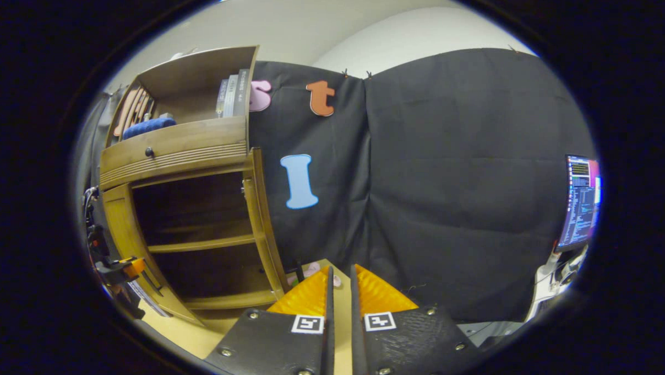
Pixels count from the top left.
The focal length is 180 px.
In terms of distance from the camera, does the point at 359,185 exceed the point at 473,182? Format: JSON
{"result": true}
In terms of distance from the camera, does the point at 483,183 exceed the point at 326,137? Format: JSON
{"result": false}
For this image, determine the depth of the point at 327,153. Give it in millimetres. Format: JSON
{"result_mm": 986}
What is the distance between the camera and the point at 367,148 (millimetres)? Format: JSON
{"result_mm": 1059}
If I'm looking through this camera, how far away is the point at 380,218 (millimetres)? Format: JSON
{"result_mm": 1001}
